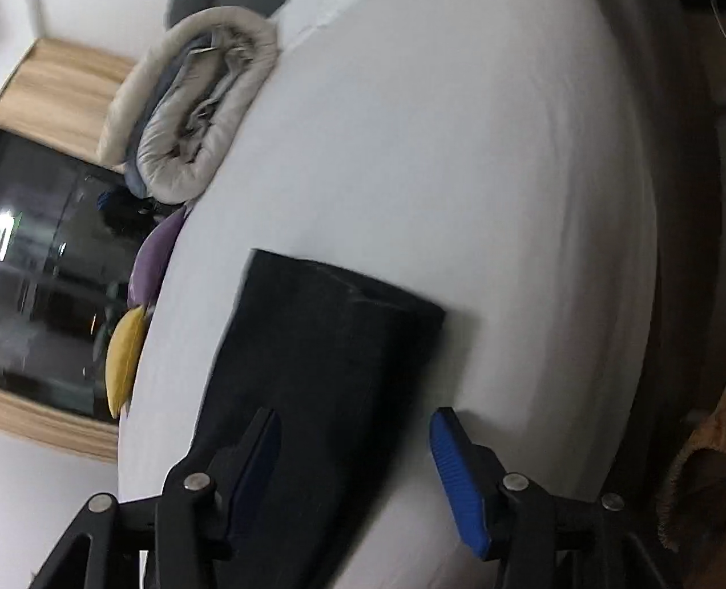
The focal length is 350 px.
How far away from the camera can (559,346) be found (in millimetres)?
105

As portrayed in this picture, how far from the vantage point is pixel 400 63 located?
254 mm

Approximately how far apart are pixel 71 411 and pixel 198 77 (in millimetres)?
2692

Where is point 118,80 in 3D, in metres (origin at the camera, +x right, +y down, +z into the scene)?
(-1.992, -1.831, 2.001)

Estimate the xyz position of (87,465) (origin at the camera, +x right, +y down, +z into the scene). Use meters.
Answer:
(-2.103, 1.257, 1.840)

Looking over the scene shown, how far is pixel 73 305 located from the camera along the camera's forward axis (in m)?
2.51

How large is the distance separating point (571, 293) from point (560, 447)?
53 millimetres

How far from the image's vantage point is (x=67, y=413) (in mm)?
1917

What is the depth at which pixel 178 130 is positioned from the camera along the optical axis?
2.946 feet

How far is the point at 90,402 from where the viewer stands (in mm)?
2343

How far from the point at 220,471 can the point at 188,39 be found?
1.26 m

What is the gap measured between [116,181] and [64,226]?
649 millimetres

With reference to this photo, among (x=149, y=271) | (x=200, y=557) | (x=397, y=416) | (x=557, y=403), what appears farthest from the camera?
(x=149, y=271)

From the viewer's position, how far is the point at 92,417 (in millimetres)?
2144

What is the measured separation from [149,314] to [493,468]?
1.45 meters

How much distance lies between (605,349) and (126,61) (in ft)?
11.60

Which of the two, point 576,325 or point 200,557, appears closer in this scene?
point 200,557

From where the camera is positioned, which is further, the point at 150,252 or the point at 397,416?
the point at 150,252

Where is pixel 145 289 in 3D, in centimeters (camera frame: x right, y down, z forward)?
(-85.2, -3.4, 120.1)

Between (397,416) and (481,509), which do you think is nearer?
(481,509)

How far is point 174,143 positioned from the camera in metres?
0.90

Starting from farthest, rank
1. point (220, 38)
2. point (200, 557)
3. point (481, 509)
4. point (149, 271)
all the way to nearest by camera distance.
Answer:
1. point (149, 271)
2. point (220, 38)
3. point (481, 509)
4. point (200, 557)

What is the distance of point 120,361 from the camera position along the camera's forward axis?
110.7 cm
